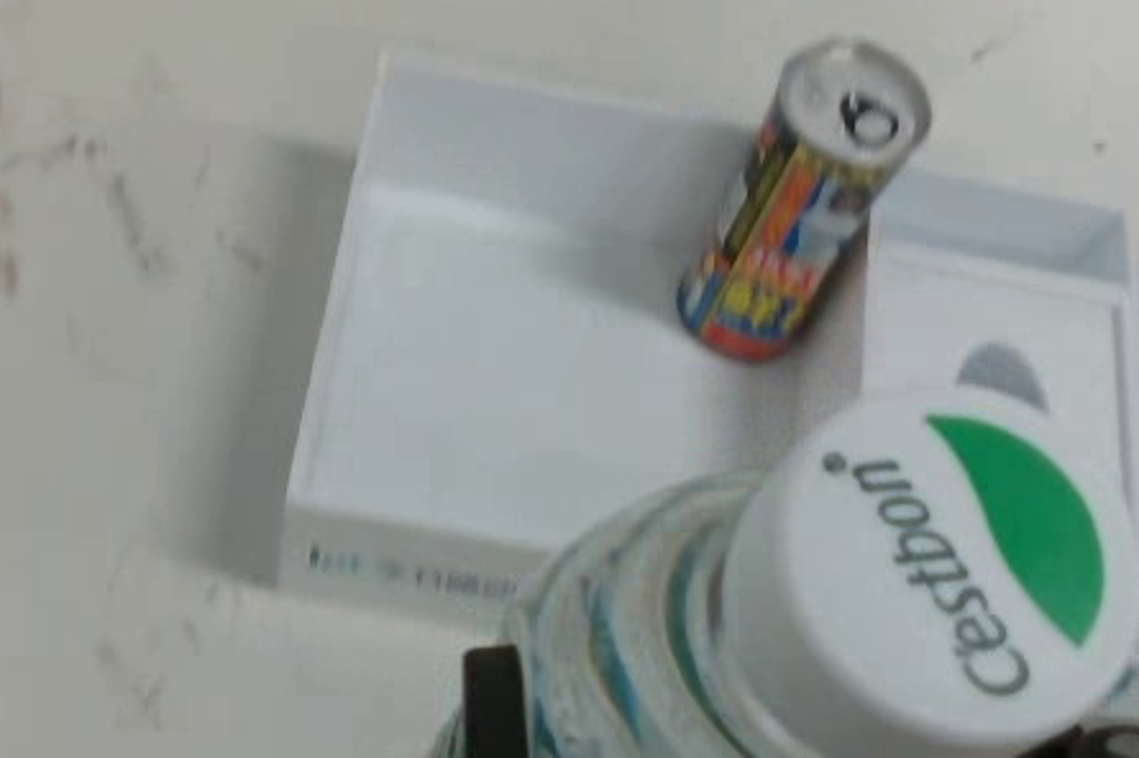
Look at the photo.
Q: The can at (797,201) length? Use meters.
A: Roughly 0.14 meters.
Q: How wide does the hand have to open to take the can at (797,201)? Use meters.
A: Roughly 0.05 meters.
